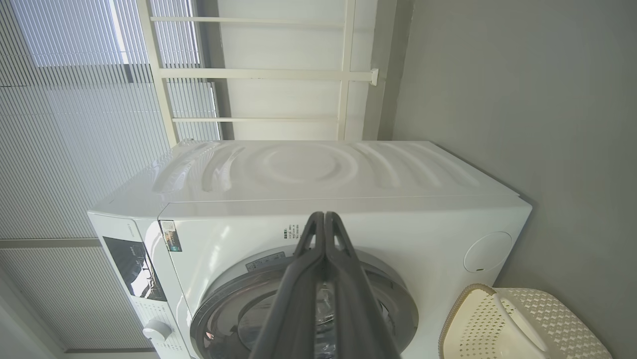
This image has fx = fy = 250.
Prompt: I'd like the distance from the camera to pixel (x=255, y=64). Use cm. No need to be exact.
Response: 106 cm

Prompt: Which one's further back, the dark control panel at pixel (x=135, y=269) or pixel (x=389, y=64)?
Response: pixel (x=389, y=64)

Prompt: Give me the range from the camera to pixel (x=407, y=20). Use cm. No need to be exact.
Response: 89 cm

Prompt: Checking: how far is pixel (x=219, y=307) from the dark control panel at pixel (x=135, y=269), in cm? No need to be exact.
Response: 16 cm

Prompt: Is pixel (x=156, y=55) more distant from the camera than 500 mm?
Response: yes

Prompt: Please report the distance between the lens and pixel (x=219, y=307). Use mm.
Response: 420 mm

